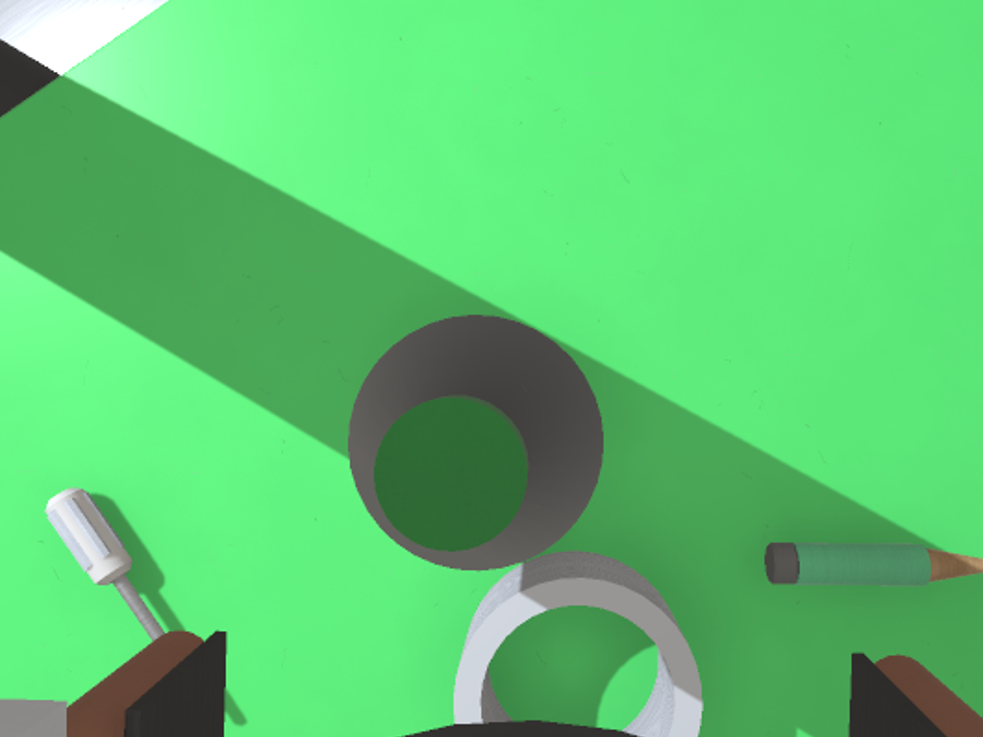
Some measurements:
- hand lateral shift for the marker at (867, 563): Right by 0.14 m
- the bottle at (471, 449) in-plane end effector correction: Left by 0.01 m; up by 0.03 m
- L/R offset from the jaws to the screwdriver at (99, 549): Left by 0.19 m
- hand move to pixel (837, 450): Right by 0.13 m; up by 0.01 m; forward by 0.25 m
- gripper centering move for pixel (339, 312): Left by 0.09 m; up by 0.07 m
- the roll of tape at (593, 587) L/R of the gripper: Right
- measured depth of the bottle at (471, 449): 0.17 m
